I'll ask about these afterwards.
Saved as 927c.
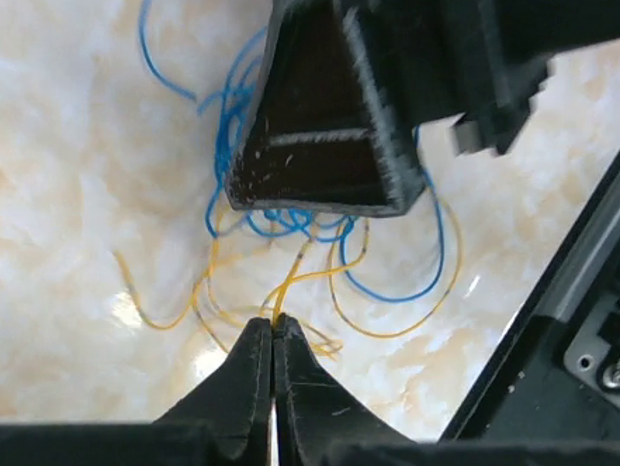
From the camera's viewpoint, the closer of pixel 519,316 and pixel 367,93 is pixel 367,93.
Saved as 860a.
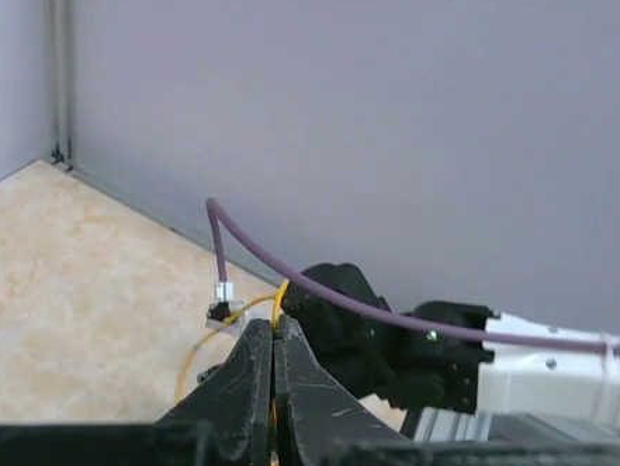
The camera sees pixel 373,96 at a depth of sixty-nine centimetres.
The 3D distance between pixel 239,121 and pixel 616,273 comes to fifty-two centimetres.
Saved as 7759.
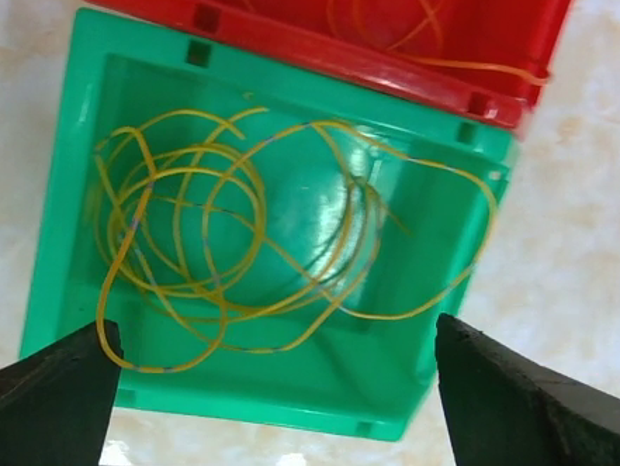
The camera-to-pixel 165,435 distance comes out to twenty-seven centimetres.
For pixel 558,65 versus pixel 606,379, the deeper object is pixel 606,379.
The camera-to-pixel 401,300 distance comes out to twenty-six centimetres.
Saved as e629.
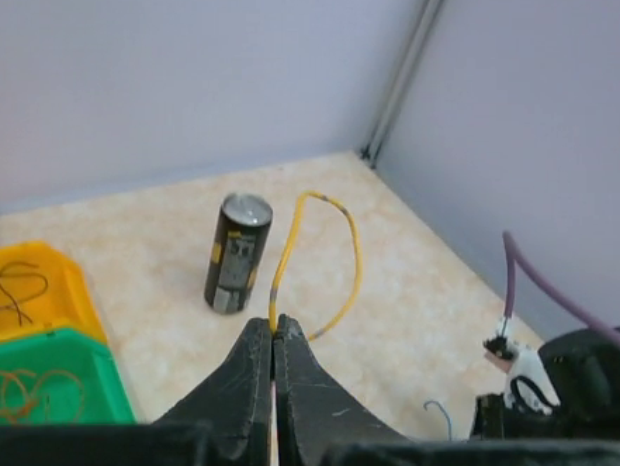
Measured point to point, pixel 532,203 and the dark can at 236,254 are forty-seven centimetres apart.
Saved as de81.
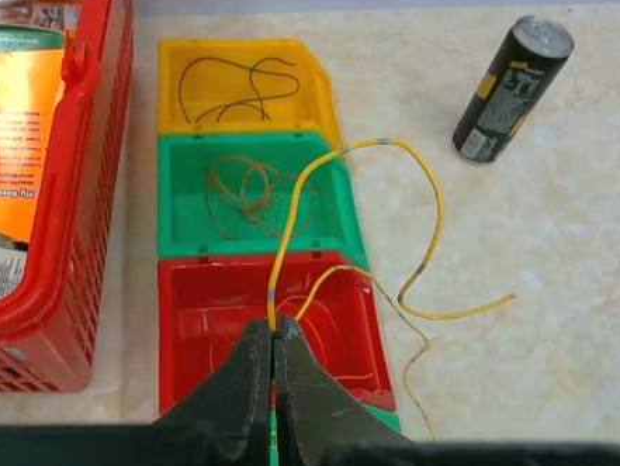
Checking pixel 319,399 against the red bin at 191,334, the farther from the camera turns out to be the red bin at 191,334.
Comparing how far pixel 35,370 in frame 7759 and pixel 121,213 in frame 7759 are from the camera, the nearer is pixel 35,370 in frame 7759.
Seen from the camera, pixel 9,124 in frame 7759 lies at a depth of twenty-two centimetres.
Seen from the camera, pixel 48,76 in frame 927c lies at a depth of twenty-six centimetres.
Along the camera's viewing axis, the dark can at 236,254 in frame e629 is fifty-nine centimetres out.
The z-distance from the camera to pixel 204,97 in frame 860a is seventy-nine centimetres.
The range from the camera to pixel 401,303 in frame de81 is fifty-one centimetres.
